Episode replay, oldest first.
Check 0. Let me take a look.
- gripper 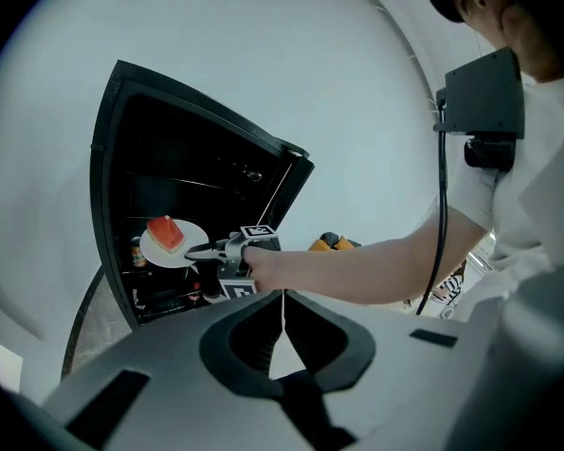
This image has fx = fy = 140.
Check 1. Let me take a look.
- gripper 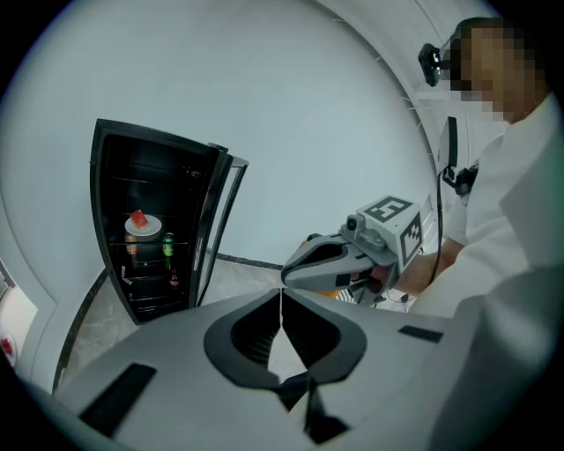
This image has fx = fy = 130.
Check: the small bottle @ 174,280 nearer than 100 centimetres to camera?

yes

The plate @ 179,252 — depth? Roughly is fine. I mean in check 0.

27 centimetres

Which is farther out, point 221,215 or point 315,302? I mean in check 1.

point 221,215

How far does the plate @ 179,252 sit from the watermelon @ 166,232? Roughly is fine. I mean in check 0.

5 centimetres

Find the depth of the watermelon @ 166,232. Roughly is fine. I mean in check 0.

26 centimetres

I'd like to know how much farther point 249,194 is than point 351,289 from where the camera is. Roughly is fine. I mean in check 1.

90 centimetres

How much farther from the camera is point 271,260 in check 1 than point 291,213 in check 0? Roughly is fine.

31 centimetres

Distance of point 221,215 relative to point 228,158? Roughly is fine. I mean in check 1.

48 centimetres

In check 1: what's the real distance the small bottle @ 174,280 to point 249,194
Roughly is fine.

81 centimetres

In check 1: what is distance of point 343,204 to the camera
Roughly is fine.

136 centimetres

